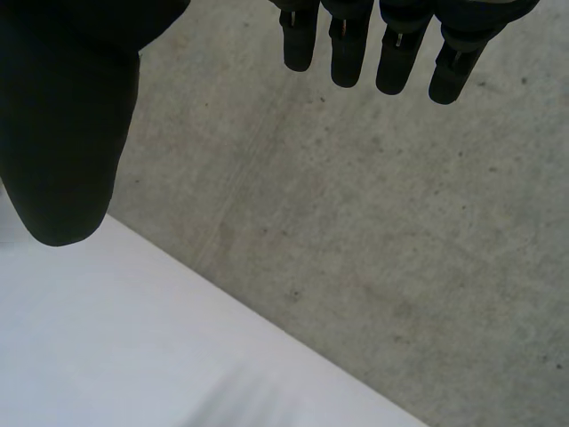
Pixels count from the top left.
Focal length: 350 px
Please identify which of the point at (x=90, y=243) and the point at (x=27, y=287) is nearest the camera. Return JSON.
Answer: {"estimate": "point at (x=27, y=287)"}
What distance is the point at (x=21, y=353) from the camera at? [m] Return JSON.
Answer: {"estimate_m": 0.344}
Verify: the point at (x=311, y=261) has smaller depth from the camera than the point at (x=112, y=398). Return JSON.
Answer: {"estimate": false}
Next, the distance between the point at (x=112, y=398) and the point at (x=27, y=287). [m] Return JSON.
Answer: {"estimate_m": 0.196}
